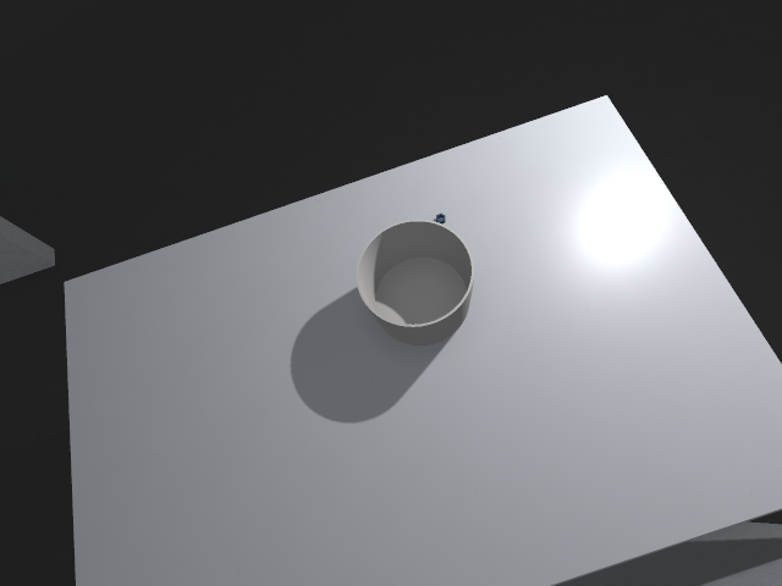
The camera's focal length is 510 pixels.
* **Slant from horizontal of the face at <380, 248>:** 88°
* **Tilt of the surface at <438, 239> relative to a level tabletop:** 87°
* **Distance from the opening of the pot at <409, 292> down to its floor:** 11 centimetres
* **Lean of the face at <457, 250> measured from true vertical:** 3°
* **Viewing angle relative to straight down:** 24°
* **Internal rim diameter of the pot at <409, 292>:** 17 centimetres
